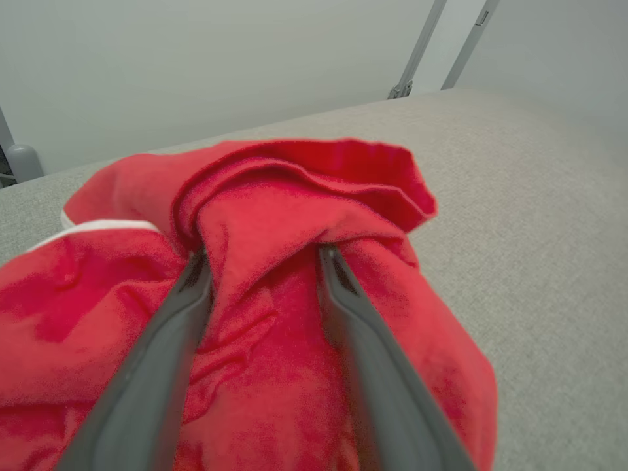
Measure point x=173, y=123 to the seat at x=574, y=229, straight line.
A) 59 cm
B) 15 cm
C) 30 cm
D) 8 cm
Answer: A)
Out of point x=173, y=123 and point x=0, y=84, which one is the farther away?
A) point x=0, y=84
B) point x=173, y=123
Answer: B)
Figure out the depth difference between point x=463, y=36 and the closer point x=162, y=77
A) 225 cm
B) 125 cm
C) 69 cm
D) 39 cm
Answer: D)
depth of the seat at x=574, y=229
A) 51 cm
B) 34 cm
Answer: B)
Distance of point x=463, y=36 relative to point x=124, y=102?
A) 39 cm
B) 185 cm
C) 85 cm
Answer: C)
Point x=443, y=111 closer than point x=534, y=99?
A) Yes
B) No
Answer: A)
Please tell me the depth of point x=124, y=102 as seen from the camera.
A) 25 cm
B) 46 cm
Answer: B)
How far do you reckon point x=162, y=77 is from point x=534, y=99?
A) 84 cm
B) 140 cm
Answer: A)
